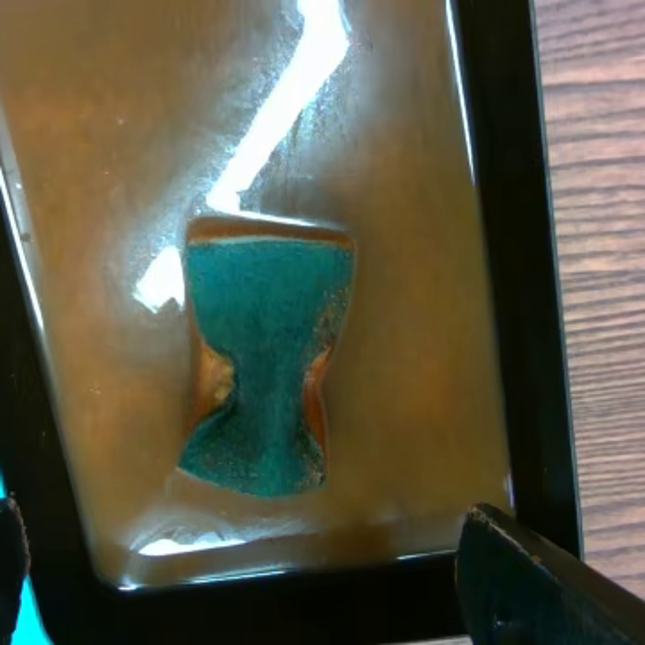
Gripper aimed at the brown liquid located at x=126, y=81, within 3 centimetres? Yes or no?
No.
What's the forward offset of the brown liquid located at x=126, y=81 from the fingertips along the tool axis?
150 millimetres ahead.
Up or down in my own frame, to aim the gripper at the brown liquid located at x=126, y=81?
The gripper should go up.
